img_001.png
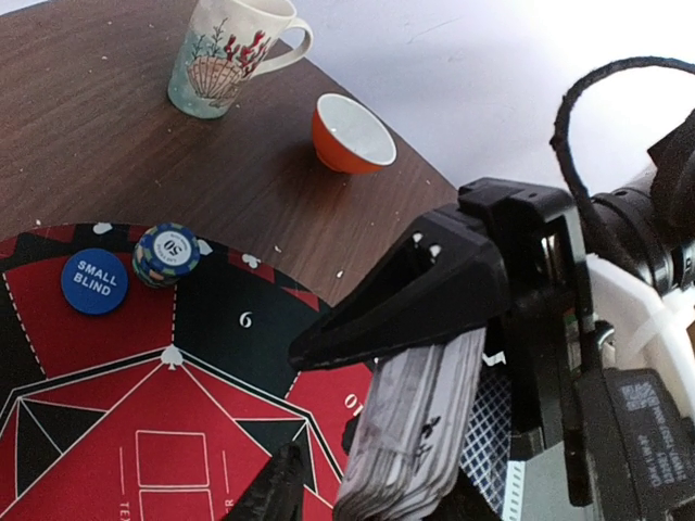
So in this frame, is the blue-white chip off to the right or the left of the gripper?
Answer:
left
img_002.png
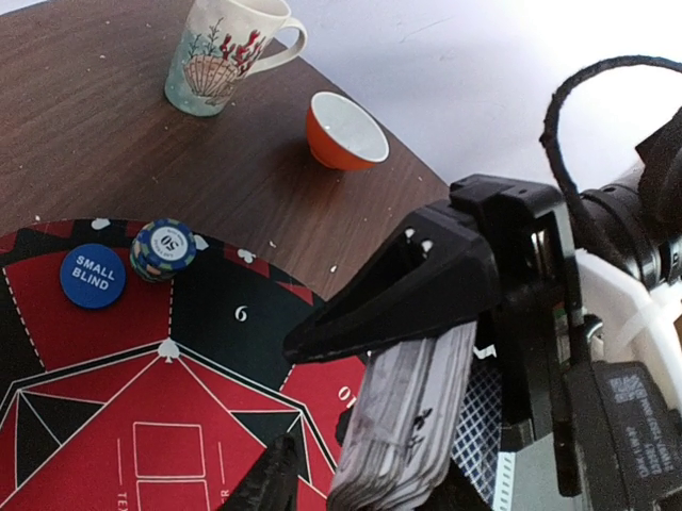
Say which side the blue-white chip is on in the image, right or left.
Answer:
left
